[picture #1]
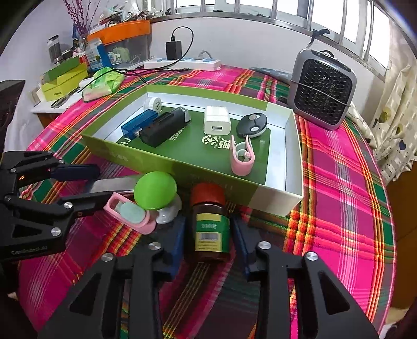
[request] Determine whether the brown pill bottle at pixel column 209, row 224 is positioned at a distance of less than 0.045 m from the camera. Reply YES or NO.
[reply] NO.
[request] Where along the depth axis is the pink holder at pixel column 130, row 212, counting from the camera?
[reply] 0.107 m.
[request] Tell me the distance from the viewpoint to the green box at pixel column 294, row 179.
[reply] 0.129 m.
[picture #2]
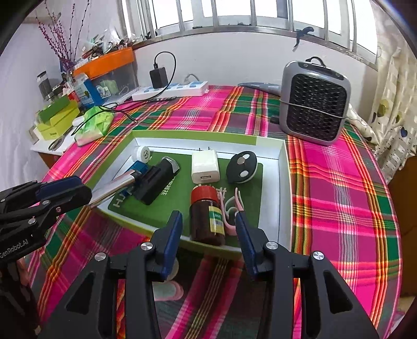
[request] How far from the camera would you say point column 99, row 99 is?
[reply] 0.525 m.
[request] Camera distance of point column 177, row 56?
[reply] 0.512 m.
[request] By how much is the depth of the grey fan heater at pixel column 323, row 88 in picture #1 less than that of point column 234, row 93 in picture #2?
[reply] 0.224 m.
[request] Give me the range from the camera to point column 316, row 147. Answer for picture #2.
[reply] 0.225 m.
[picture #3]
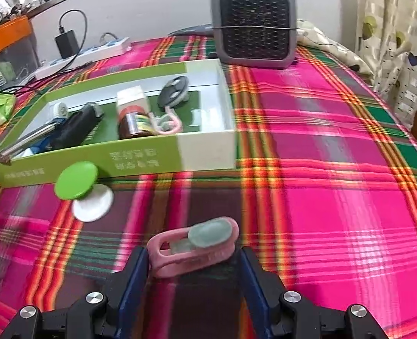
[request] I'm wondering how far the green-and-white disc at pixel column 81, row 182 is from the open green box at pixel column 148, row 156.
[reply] 0.050 m.
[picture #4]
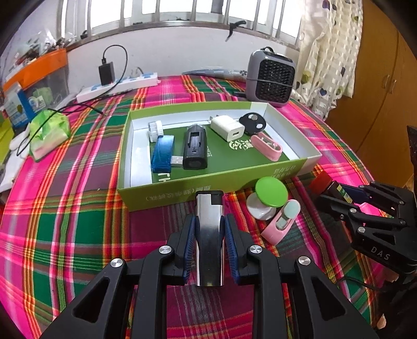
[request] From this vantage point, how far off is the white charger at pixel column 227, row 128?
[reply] 0.209 m.
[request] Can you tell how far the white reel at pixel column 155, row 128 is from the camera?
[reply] 0.190 m.
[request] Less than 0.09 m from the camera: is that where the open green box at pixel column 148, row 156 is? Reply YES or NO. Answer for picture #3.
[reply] NO.
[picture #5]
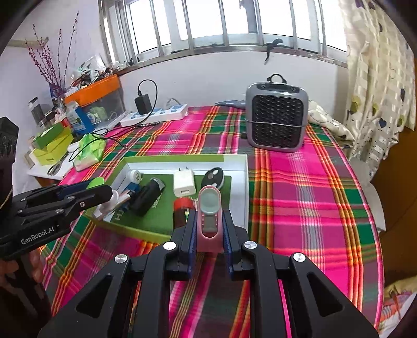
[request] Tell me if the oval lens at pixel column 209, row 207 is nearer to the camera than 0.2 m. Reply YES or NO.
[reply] YES.
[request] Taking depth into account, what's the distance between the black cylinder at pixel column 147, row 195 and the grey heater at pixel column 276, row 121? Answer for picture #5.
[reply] 0.247 m.
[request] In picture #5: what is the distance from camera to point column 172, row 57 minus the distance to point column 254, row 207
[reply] 0.309 m.
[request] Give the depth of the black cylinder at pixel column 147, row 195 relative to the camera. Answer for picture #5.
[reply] 0.230 m.
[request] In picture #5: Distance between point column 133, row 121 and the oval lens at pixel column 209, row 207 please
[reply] 0.512 m.
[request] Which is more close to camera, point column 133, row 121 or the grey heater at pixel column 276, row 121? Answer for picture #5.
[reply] The grey heater at pixel column 276, row 121.
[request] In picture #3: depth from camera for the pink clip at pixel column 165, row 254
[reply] 0.110 m.
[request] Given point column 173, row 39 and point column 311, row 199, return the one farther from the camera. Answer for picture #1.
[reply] Point column 173, row 39.
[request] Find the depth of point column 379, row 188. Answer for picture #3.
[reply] 0.150 m.
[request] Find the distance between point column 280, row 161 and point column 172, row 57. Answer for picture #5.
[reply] 0.590 m.
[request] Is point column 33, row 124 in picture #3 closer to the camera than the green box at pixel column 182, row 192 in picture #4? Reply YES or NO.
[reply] NO.
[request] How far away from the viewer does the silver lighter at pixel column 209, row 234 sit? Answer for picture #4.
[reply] 0.112 m.
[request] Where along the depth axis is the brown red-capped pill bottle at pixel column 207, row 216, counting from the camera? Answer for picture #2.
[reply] 0.131 m.
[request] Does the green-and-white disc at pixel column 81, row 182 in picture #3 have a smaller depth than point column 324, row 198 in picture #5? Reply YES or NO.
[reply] YES.
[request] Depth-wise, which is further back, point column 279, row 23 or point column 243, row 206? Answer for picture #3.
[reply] Point column 279, row 23.
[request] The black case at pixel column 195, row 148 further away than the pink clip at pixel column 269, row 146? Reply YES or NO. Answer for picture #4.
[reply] NO.
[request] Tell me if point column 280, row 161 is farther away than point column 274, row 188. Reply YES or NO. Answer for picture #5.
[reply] YES.
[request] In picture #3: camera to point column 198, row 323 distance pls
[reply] 0.099 m.
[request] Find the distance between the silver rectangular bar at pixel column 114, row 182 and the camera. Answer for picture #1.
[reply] 0.137 m.
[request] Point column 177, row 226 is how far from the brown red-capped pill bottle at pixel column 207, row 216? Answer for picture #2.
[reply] 0.036 m.
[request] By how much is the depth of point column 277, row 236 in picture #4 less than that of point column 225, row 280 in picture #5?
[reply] 0.029 m.
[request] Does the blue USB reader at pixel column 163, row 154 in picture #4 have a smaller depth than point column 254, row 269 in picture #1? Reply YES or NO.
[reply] NO.
